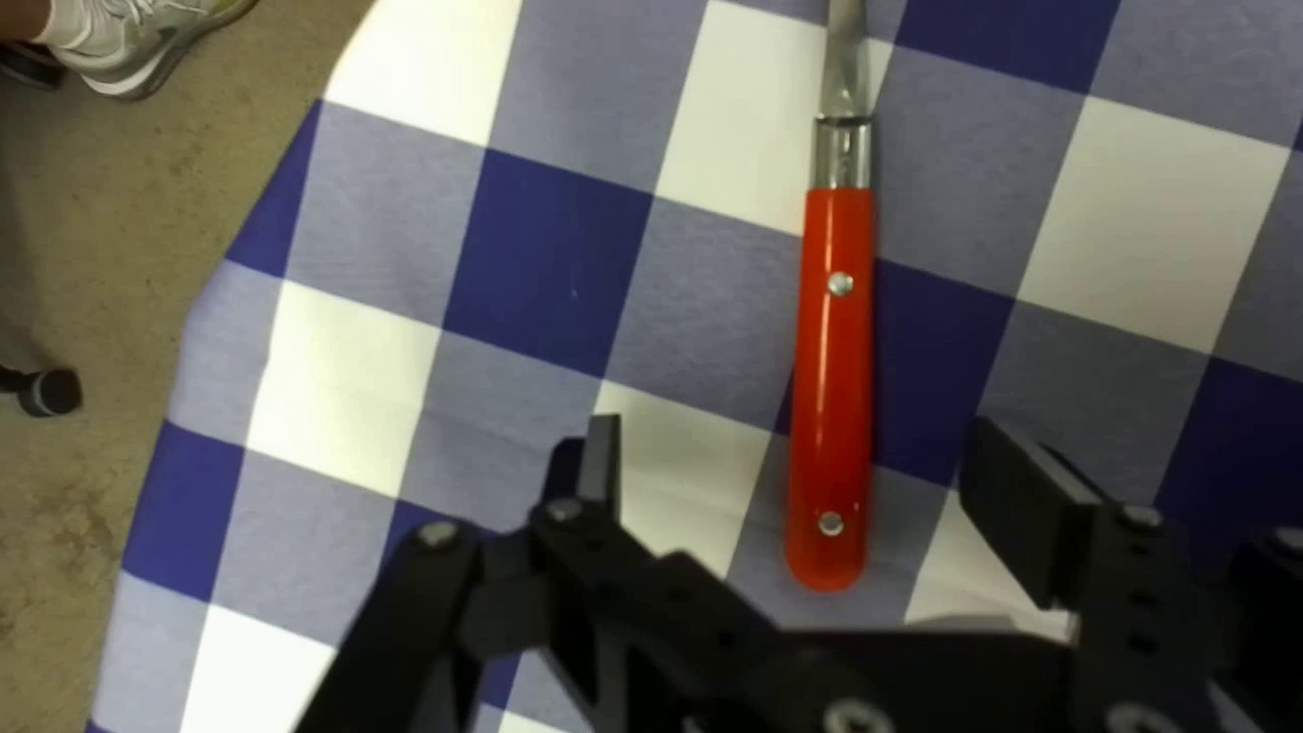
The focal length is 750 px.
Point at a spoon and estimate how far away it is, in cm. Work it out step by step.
Location: (836, 306)
Edges: (798, 294), (873, 297)
Size in pixels = √((873 - 798)² + (297 - 294)²) = 75 px
Real size ≈ 1.5 cm
Distance = focal length × real size / size in pixels = 750 × 1.5 / 75 = 15.0 cm
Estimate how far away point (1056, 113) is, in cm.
15.4
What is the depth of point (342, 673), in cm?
8.6
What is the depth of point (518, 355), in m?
0.18
